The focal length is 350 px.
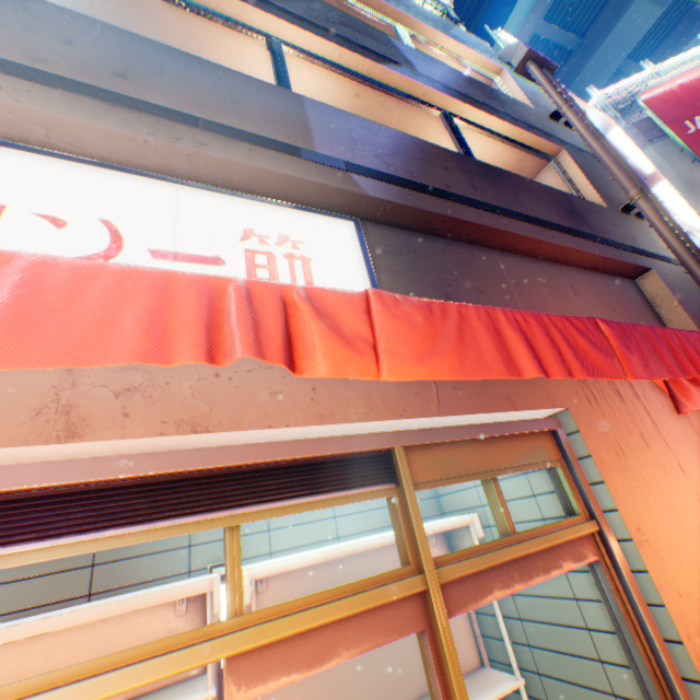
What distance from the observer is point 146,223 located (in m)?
2.35

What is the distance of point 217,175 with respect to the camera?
2758mm

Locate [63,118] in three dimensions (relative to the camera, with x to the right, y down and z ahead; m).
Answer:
(-1.82, -1.47, 2.23)

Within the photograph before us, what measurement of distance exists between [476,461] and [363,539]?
129 centimetres

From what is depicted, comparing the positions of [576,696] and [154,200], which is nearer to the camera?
[154,200]

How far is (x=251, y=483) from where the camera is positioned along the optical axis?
5.86 ft

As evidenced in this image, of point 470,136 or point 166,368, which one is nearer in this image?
point 166,368

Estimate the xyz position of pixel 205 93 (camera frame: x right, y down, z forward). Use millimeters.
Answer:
(-1222, -2163, 2951)

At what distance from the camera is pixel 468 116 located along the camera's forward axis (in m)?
5.85

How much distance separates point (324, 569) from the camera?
3.27 m

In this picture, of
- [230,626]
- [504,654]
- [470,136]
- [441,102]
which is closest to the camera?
[230,626]

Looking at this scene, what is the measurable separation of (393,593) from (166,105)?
3617 millimetres

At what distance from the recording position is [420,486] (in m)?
2.19

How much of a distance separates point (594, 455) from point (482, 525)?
1432mm

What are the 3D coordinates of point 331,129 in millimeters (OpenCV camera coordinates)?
(-182, -2220, 3525)

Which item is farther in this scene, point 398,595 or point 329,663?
point 398,595

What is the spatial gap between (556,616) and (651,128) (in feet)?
49.7

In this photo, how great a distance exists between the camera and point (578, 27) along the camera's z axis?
19.5 m

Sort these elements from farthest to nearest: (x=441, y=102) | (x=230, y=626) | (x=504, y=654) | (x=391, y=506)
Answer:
1. (x=441, y=102)
2. (x=504, y=654)
3. (x=391, y=506)
4. (x=230, y=626)

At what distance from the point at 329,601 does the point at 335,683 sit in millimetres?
1987

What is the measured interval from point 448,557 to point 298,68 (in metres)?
5.89

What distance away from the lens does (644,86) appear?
38.9 ft

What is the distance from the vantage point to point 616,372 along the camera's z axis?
1540 mm
